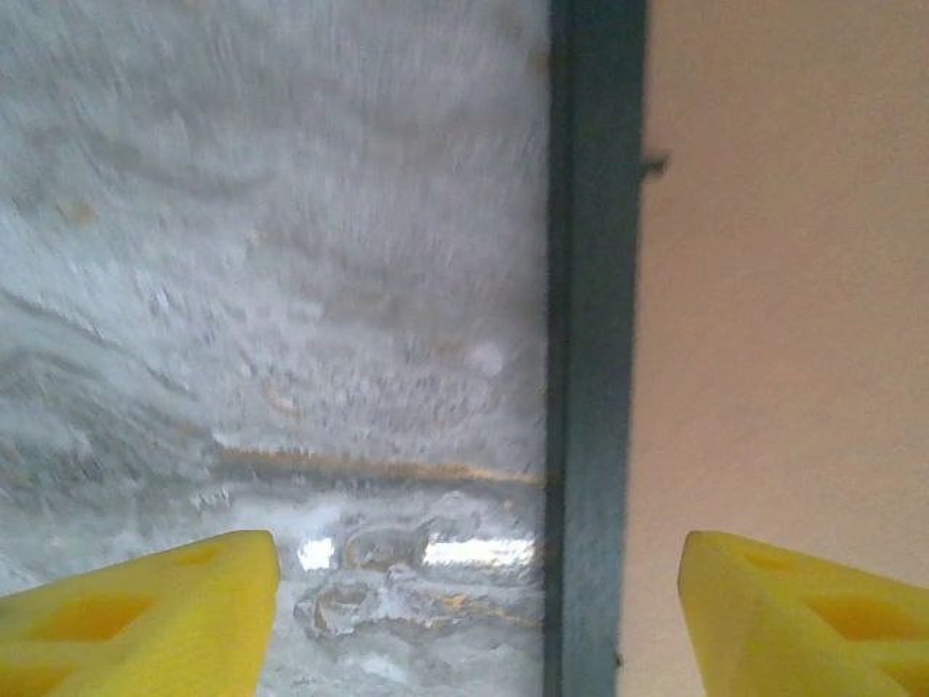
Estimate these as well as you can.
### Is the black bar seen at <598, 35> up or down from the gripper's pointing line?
up

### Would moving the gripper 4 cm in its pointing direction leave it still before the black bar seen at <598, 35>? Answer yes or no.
yes

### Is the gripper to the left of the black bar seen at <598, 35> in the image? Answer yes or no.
yes

